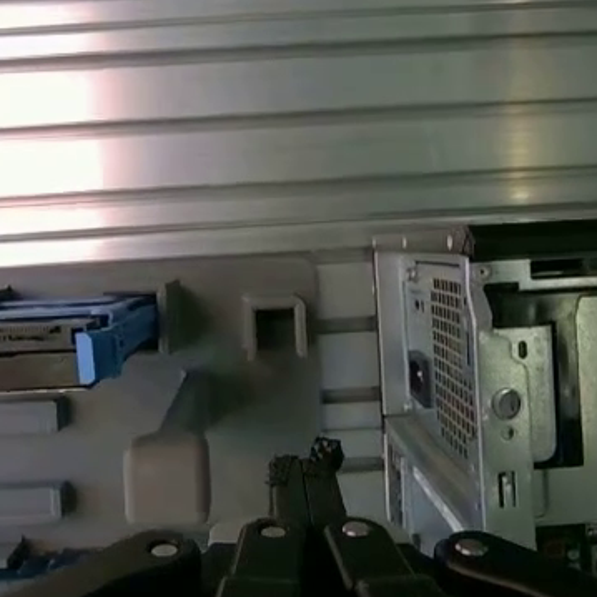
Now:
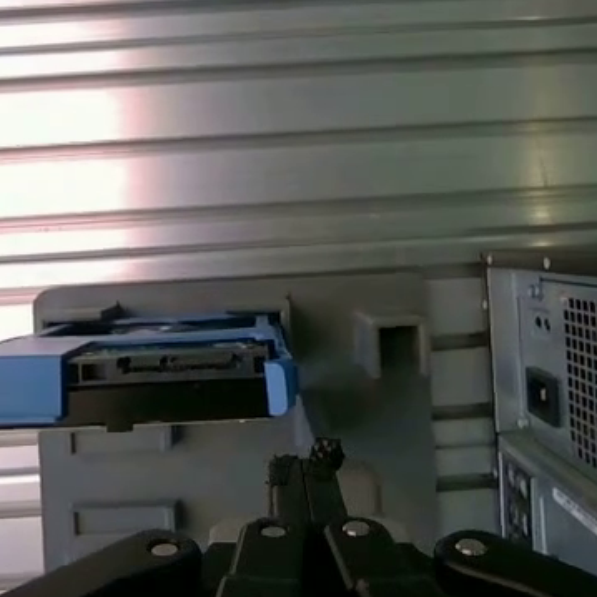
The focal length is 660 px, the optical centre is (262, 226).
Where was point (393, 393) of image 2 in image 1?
[281, 376]
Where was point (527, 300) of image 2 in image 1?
[408, 283]
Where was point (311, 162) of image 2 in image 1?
[203, 147]
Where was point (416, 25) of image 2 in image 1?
[308, 12]
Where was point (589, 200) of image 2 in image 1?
[480, 185]
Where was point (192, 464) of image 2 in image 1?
[80, 446]
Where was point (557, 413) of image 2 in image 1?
[429, 393]
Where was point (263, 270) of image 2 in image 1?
[154, 254]
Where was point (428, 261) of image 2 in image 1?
[318, 246]
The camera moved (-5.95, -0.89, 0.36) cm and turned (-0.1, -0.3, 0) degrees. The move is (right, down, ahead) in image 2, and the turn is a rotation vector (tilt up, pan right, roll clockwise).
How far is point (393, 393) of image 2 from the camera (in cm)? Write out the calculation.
Match in image 1: (281, 376)
Lens distortion: small
Without the rotation = (281, 376) rotated by (0.1, 0.3, 0) degrees = (284, 375)
Disparity in x = 284 - 393 = -109 px
Pixels from centre = 284 - 262 = 22 px
Depth = (focal length · move right - pixels from centre · move ahead) / disparity = (660 · (-5.95) - 22 · 0.36) / (-109) = (-3927 - 7.92) / (-109) = -3934.92 / (-109) = 36.1 cm
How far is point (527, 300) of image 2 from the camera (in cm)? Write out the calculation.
Match in image 1: (408, 283)
Lens distortion: small
Without the rotation = (408, 283) rotated by (0.1, 0.3, 0) degrees = (412, 282)
Disparity in x = 412 - 527 = -115 px
Pixels from centre = 412 - 262 = 150 px
Depth = (focal length · move right - pixels from centre · move ahead) / disparity = (660 · (-5.95) - 150 · 0.36) / (-115) = (-3927 - 54) / (-115) = -3981 / (-115) = 34.6 cm
